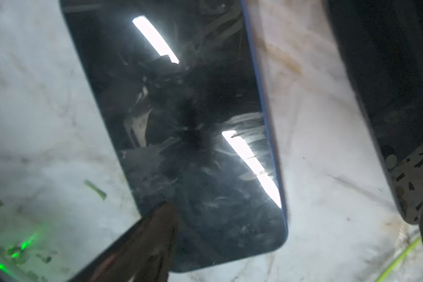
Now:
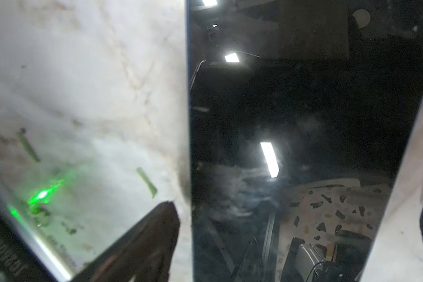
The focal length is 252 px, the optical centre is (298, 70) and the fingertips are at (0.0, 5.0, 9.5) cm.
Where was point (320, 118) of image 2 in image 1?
[191, 85]
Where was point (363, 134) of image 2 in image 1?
[226, 87]
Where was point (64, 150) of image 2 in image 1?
[21, 187]
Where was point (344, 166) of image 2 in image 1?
[225, 115]
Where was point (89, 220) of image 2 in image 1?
[59, 242]
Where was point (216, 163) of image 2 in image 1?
[135, 148]
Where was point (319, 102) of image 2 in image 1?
[184, 74]
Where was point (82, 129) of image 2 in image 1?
[30, 164]
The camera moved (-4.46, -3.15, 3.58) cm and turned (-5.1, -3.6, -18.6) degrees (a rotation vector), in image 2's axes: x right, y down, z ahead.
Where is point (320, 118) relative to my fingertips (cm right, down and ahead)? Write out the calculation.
Match in image 1: (191, 85)
Lens distortion: small
Without the rotation = (191, 85) rotated by (5.1, 3.6, 18.6) degrees = (213, 31)
Disparity in x = 213 - 320 = -107 px
Pixels from centre = 213 - 298 = -85 px
Depth = (focal length * move right - pixels from centre * move ahead) / disparity = (252 * (-4.46) - (-85) * 3.58) / (-107) = (-1123.92 - (-304.3)) / (-107) = -819.62 / (-107) = 7.7 cm
Right of the camera: about 0.7 cm
Down from the camera: about 1.3 cm
From the fingertips = (right, down, depth) - fingertips = (0.7, 1.3, 7.7) - (0.0, 5.0, 9.5) = (0.7, -3.7, -1.8) cm
Between the fingers? no
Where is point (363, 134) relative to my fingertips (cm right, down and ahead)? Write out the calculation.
Match in image 1: (226, 87)
Lens distortion: small
Without the rotation = (226, 87) rotated by (5.1, 3.6, 18.6) degrees = (244, 44)
Disparity in x = 244 - 363 = -119 px
Pixels from centre = 244 - 298 = -54 px
Depth = (focal length * move right - pixels from centre * move ahead) / disparity = (252 * (-4.46) - (-54) * 3.58) / (-119) = (-1123.92 - (-193.32)) / (-119) = -930.6 / (-119) = 7.8 cm
Right of the camera = (x - centre x) * depth / focal length = (363 - 298) * 7.8 / 252 = 2.0 cm
Down from the camera = (y - centre y) * depth / focal length = (134 - 70) * 7.8 / 252 = 2.0 cm
From the fingertips = (right, down, depth) - fingertips = (2.0, 2.0, 7.8) - (0.0, 5.0, 9.5) = (2.0, -3.0, -1.7) cm
Between the fingers? no
